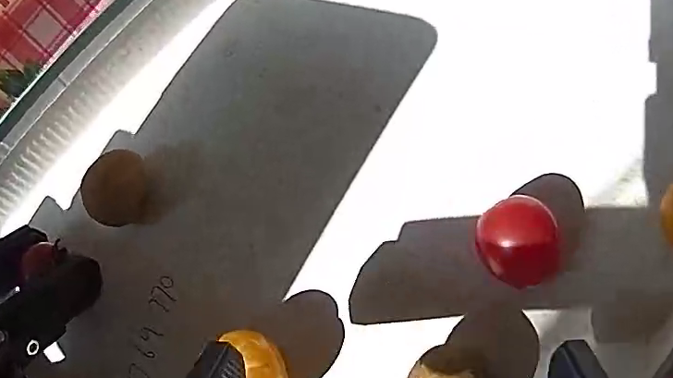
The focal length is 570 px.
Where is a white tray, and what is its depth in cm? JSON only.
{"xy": [442, 8], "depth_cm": 19.0}
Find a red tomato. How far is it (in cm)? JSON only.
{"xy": [519, 246], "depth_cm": 13.8}
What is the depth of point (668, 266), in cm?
14.5
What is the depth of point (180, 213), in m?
0.18
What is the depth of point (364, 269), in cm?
16.1
